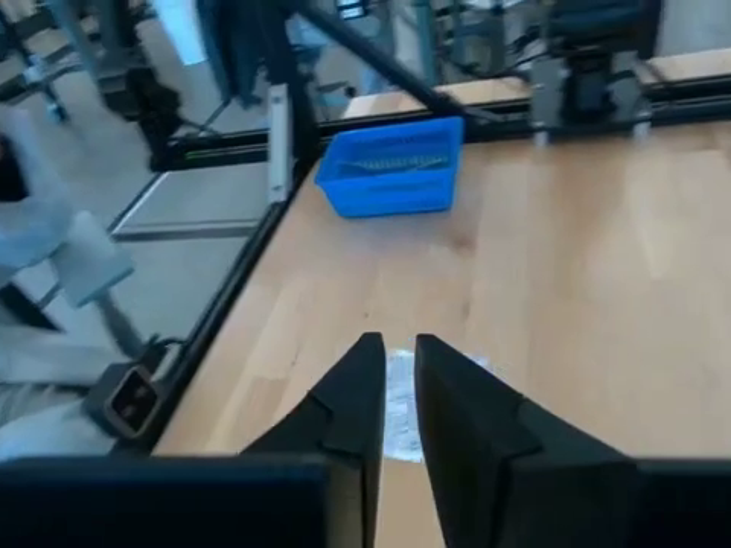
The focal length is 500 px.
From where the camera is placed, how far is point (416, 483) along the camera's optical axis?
12.72 inches

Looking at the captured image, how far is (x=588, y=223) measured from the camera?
1.545 feet

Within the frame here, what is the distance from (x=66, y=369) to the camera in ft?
1.993

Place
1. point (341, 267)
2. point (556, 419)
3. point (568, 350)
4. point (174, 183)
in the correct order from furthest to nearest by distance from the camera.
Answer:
point (174, 183)
point (341, 267)
point (568, 350)
point (556, 419)

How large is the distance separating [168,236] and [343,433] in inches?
95.26

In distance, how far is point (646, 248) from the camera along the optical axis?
1.407ft

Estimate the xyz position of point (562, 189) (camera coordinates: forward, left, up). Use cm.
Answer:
(51.8, -20.5, 8.8)

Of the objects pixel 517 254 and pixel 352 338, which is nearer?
pixel 352 338

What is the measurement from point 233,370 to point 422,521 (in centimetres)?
21.0

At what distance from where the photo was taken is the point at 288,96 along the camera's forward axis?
64.3cm

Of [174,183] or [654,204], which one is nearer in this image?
[654,204]

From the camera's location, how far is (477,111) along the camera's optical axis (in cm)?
61.3

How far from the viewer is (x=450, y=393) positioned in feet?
0.265

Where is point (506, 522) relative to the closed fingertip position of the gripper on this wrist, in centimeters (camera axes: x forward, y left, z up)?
(-4.8, -0.9, -1.3)

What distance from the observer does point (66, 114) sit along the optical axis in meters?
3.952

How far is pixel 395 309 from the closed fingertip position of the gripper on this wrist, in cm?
33.6

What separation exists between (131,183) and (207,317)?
105.97 inches

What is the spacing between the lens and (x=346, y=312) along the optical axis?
45.6 centimetres

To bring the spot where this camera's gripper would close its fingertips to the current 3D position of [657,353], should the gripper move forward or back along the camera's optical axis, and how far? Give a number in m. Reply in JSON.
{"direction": "forward", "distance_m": 0.243}

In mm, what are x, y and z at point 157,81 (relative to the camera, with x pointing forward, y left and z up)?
(709, 302, 280)

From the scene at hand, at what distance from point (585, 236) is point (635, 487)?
1.508 feet

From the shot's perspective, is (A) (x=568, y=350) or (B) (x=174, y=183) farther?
(B) (x=174, y=183)

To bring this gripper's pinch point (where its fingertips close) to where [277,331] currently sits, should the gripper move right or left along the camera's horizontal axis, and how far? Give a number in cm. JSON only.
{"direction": "left", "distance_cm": 9.0}

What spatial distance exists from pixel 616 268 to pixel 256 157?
1.672 feet

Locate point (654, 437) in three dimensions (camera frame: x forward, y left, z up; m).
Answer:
(0.310, -0.180, -0.102)

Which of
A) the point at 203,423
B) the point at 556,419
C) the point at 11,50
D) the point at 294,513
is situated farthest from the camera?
the point at 11,50

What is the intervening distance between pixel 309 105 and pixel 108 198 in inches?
98.56
